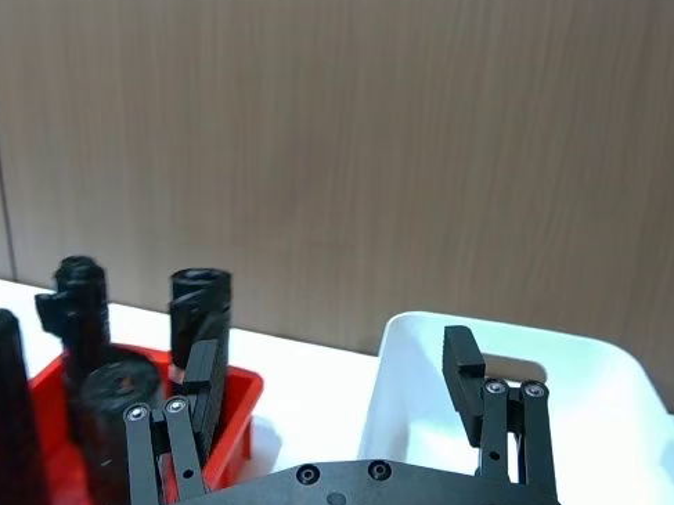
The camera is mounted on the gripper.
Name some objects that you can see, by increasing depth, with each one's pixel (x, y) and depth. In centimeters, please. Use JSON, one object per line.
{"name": "black bottle", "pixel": [199, 306], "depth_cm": 38.7}
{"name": "black bottle", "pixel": [76, 311], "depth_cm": 40.8}

